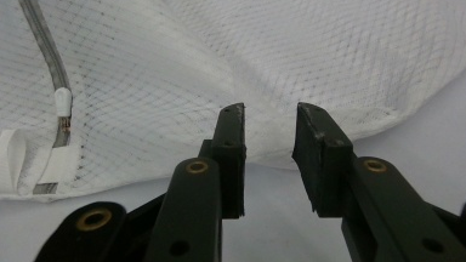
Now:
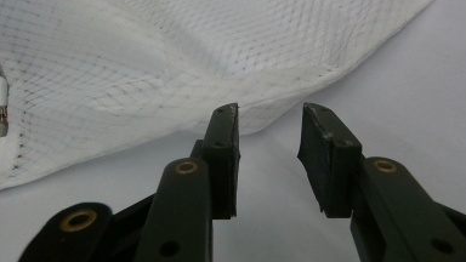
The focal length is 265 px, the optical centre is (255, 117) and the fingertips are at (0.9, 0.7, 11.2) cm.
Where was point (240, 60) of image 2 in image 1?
[296, 91]
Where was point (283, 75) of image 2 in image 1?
[342, 114]
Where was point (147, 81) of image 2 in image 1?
[212, 110]
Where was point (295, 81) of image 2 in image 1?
[356, 123]
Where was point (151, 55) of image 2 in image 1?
[213, 81]
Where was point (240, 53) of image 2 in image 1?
[296, 84]
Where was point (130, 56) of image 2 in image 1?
[192, 81]
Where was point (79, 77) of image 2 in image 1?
[142, 97]
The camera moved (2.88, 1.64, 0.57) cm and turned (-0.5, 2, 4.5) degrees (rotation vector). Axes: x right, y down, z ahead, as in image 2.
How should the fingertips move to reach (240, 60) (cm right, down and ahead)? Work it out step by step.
Match in image 1: (296, 91)
Lens distortion: small
With the camera's turn undone = (296, 91) rotated by (0.5, -2, -4.5) degrees = (284, 86)
Parallax in x = 284 − 240 = 44 px
Pixels from centre = 284 − 255 = 29 px
Depth = (focal length × move right − pixels from centre × move ahead) / parallax = (265 × 2.88 − 29 × 0.57) / 44 = (763.2 − 16.53) / 44 = 746.67 / 44 = 17.0 cm
Right of the camera = (x − centre x) × depth / focal length = (240 − 255) × 17.0 / 265 = -1.0 cm
Down from the camera = (y − centre y) × depth / focal length = (60 − 117) × 17.0 / 265 = -3.7 cm
From the fingertips = (right, down, depth) − fingertips = (-1.0, -3.7, 17.0) − (0.9, 0.7, 11.2) = (-1.9, -4.4, 5.8) cm
Would the fingertips close on that exact spot? no
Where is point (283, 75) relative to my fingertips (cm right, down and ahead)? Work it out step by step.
Match in image 1: (342, 114)
Lens distortion: small
With the camera's turn undone = (342, 114) rotated by (0.5, -2, -4.5) degrees = (331, 105)
Parallax in x = 331 − 283 = 48 px
Pixels from centre = 331 − 255 = 76 px
Depth = (focal length × move right − pixels from centre × move ahead) / parallax = (265 × 2.88 − 76 × 0.57) / 48 = (763.2 − 43.32) / 48 = 719.88 / 48 = 15.0 cm
Right of the camera = (x − centre x) × depth / focal length = (283 − 255) × 15.0 / 265 = 1.6 cm
Down from the camera = (y − centre y) × depth / focal length = (75 − 117) × 15.0 / 265 = -2.4 cm
From the fingertips = (right, down, depth) − fingertips = (1.6, -2.4, 15.0) − (0.9, 0.7, 11.2) = (0.7, -3.1, 3.8) cm
Would the fingertips close on that exact spot? no
